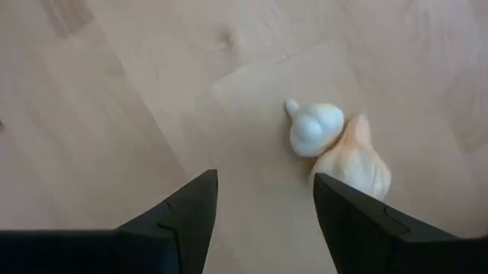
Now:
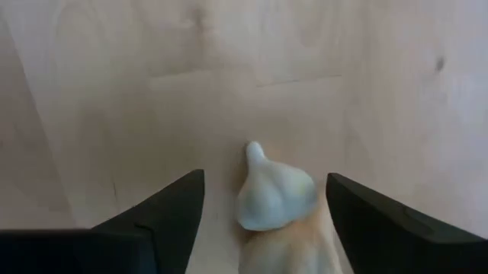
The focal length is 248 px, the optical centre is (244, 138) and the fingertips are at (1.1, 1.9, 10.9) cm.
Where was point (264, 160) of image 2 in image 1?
[299, 108]
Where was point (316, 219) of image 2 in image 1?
[353, 129]
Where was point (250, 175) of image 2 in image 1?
[293, 119]
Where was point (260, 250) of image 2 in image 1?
[319, 165]
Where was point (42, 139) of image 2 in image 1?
[165, 143]
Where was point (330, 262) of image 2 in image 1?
[373, 157]
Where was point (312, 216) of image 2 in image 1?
[348, 131]
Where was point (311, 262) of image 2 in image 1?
[356, 158]
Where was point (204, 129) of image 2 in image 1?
[254, 102]
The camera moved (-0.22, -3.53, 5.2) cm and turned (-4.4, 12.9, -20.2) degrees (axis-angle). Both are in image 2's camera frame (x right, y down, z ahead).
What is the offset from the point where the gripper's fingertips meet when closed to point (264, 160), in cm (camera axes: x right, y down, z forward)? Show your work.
In image 1: (299, 108)
Lens distortion: small
With the camera's turn undone = (299, 108) rotated by (4.4, -12.9, 20.2) degrees = (254, 101)
Disparity in y = 101 - 160 = -59 px
Pixels from centre = 101 - 138 = -37 px
Depth = (focal length * move down - pixels from centre * move ahead) / disparity = (248 * (-3.53) - (-37) * 5.2) / (-59) = (-875.44 - (-192.4)) / (-59) = -683.04 / (-59) = 11.6 cm
Right of the camera = (x - centre x) * depth / focal length = (264 - 244) * 11.6 / 248 = 0.9 cm
Down from the camera = (y - centre y) * depth / focal length = (160 - 138) * 11.6 / 248 = 1.0 cm
From the fingertips = (right, down, depth) - fingertips = (0.9, 1.0, 11.6) - (1.1, 1.9, 10.9) = (-0.2, -0.9, 0.7) cm
Between the fingers? maybe
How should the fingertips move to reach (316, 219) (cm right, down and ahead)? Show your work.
In image 1: (353, 129)
Lens distortion: small
With the camera's turn undone = (353, 129) rotated by (4.4, -12.9, 20.2) degrees = (292, 138)
Disparity in y = 138 - 219 = -81 px
Pixels from centre = 138 - 138 = 0 px
Depth = (focal length * move down - pixels from centre * move ahead) / disparity = (248 * (-3.53) - 0 * 5.2) / (-81) = (-875.44 - 0) / (-81) = -875.44 / (-81) = 10.8 cm
Right of the camera = (x - centre x) * depth / focal length = (316 - 244) * 10.8 / 248 = 3.1 cm
Down from the camera = (y - centre y) * depth / focal length = (219 - 138) * 10.8 / 248 = 3.5 cm
From the fingertips = (right, down, depth) - fingertips = (3.1, 3.5, 10.8) - (1.1, 1.9, 10.9) = (2.0, 1.6, -0.1) cm
Between the fingers? maybe
